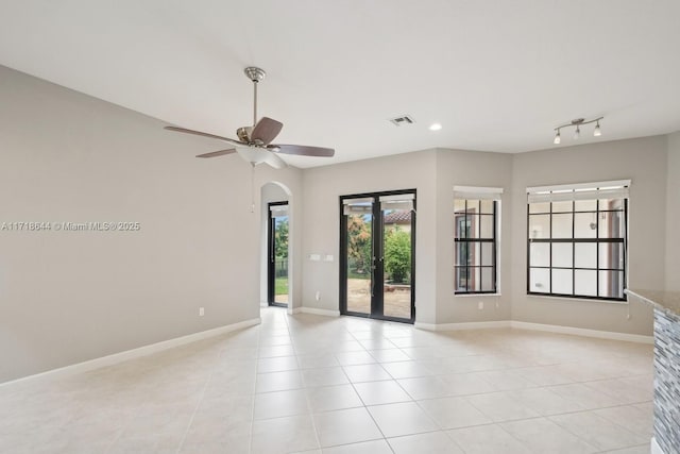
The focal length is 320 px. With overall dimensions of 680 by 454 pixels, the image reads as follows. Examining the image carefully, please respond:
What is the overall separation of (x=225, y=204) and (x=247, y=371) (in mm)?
2473

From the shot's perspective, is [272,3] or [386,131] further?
[386,131]

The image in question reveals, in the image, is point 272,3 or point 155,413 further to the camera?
point 155,413

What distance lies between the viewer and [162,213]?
4.02 meters

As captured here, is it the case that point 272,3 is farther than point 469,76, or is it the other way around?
point 469,76

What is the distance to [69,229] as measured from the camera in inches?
127

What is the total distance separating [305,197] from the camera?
6.24 meters

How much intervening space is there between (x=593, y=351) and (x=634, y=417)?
1.76m

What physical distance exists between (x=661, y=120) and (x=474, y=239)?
8.66ft

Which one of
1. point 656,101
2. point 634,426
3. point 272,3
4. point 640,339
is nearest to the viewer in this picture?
point 272,3

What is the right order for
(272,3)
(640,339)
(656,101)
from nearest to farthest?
(272,3)
(656,101)
(640,339)

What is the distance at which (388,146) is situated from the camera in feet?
16.1

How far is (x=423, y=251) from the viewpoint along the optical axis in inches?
199

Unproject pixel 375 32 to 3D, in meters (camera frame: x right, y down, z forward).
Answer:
(0.25, -1.37, 2.24)

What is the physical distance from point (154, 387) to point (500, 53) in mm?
4152

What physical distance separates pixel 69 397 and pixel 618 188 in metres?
6.91

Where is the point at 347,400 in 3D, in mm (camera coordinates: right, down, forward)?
(69, 1506, 2764)

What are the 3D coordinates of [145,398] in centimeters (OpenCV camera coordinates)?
(-170, 149, 277)

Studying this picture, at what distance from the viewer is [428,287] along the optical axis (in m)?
5.02

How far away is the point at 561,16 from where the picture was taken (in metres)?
2.06

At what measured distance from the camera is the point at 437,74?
9.23 ft

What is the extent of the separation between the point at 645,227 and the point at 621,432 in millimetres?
3390

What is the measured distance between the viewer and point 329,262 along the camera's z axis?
19.4 feet
